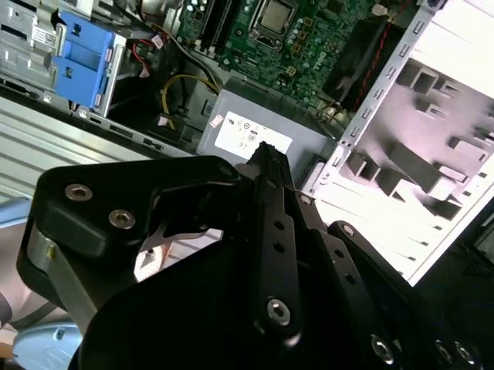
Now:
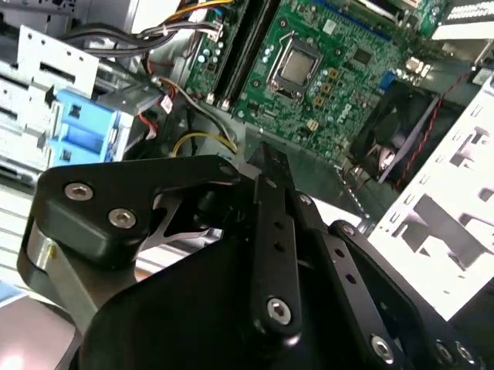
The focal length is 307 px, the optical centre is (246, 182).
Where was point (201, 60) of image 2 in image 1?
[190, 9]
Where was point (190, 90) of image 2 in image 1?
[180, 39]
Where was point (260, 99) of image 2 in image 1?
[243, 47]
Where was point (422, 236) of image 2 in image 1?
[395, 180]
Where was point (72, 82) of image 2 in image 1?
[74, 5]
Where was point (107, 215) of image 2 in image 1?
on the gripper
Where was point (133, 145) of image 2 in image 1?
[128, 76]
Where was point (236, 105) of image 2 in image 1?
[222, 53]
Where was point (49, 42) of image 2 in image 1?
out of view
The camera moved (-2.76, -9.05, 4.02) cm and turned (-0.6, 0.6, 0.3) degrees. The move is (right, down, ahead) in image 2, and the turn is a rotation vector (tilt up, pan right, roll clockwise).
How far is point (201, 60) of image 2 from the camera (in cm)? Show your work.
In image 1: (190, 9)
Lens distortion: small
With the camera's turn undone = (190, 9) rotated by (0.6, -0.6, -0.3) degrees = (185, 5)
Shift in y = 5 - 60 = -55 px
Pixels from centre = 5 - 182 = -177 px
Depth = (focal length · move down - pixels from centre · move ahead) / shift = (307 · (-9.05) - (-177) · 4.02) / (-55) = (-2778.35 - (-711.54)) / (-55) = -2066.81 / (-55) = 37.6 cm
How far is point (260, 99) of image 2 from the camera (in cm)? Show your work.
In image 1: (243, 47)
Lens distortion: small
With the camera's turn undone = (243, 47) rotated by (0.6, -0.6, -0.3) degrees = (239, 43)
Shift in y = 43 - 99 = -56 px
Pixels from centre = 43 - 182 = -139 px
Depth = (focal length · move down - pixels from centre · move ahead) / shift = (307 · (-9.05) - (-139) · 4.02) / (-56) = (-2778.35 - (-558.78)) / (-56) = -2219.57 / (-56) = 39.6 cm
